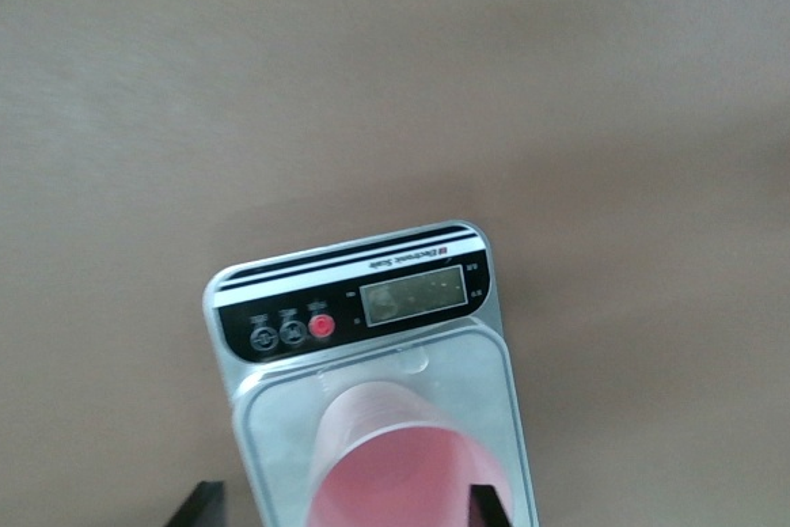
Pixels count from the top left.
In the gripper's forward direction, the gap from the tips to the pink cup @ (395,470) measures 4.8 inches.
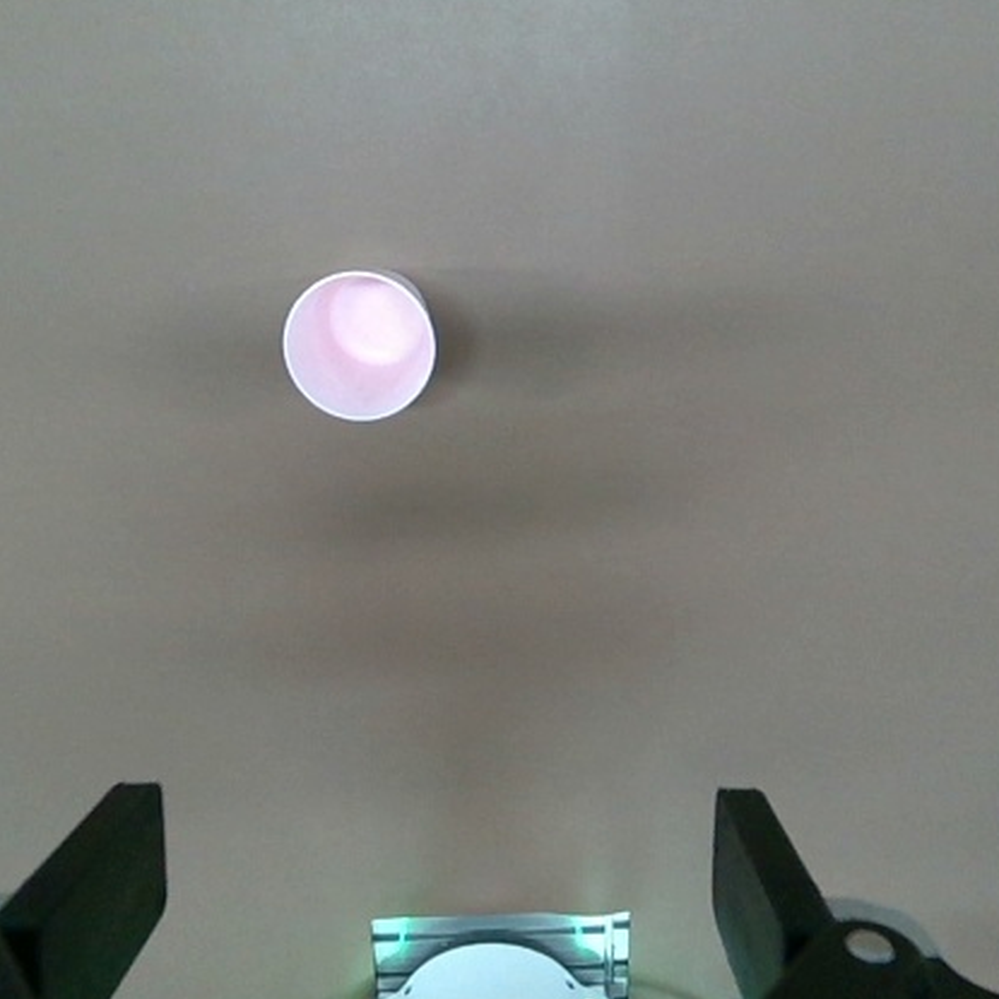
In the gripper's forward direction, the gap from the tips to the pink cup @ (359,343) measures 15.1 inches.
